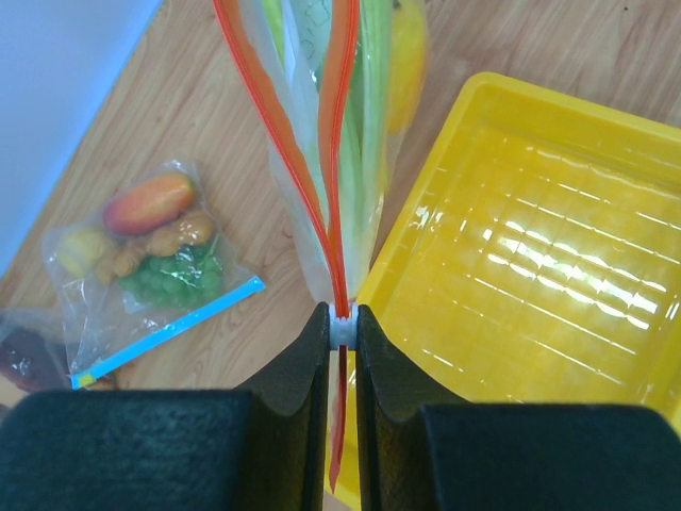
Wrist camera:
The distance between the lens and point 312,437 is 7.5 centimetres.
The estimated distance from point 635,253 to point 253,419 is 40.4 centimetres.
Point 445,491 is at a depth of 3.4 centimetres.
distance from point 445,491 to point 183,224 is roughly 43.5 centimetres
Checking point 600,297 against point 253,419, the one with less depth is point 253,419.
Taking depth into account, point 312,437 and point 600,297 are 35.7 centimetres apart.
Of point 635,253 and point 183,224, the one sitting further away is point 183,224.
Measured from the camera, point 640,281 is 34.7 centimetres away.
